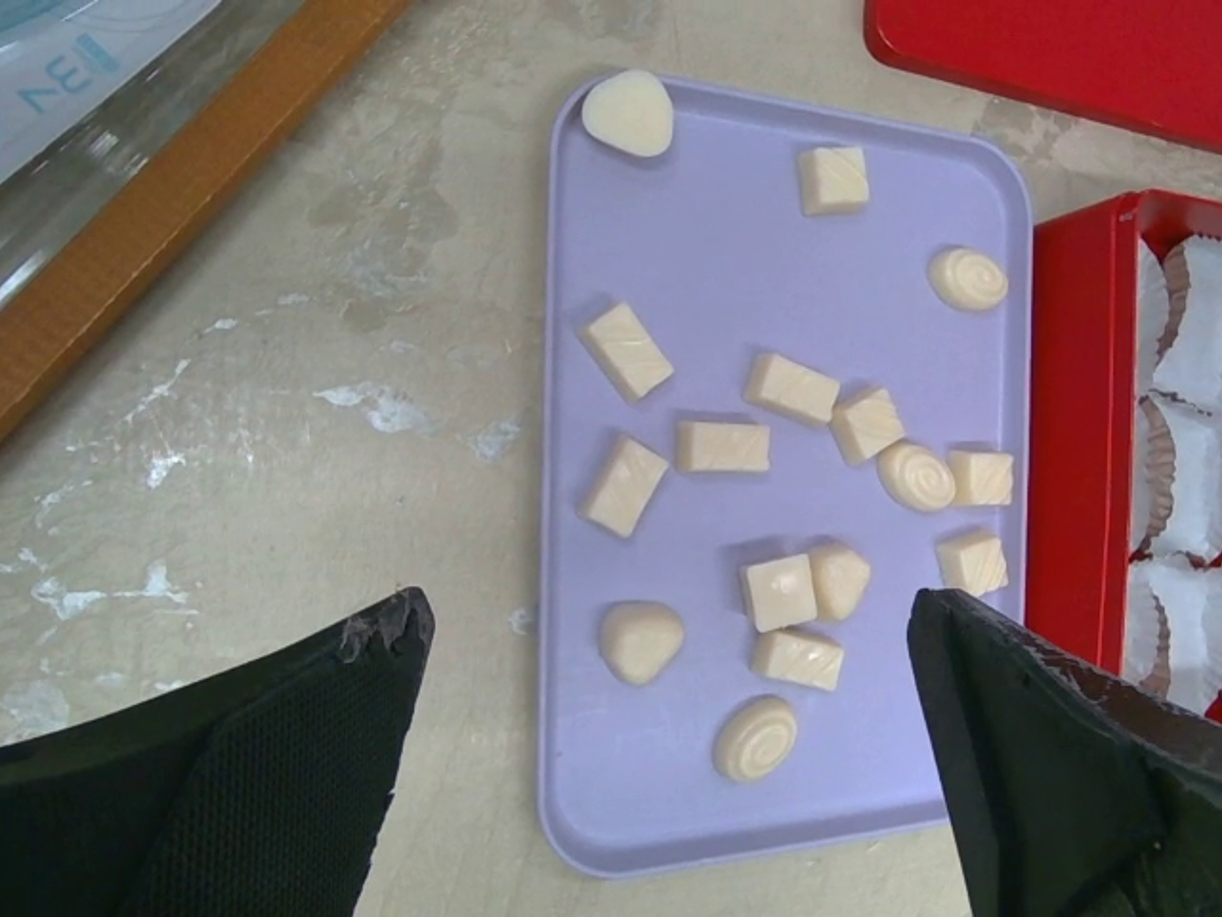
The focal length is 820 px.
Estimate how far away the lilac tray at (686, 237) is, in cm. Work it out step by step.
Physical size ≈ 30.9 cm
Edge pixels: (776, 849), (793, 104)
Size in pixels = √((793 − 776)² + (849 − 104)²) = 745 px
Distance from the camera = focal length × physical size / size in pixels = 820 × 30.9 / 745 = 34.0 cm
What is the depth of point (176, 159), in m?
0.247
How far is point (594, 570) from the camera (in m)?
0.316
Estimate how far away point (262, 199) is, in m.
0.275
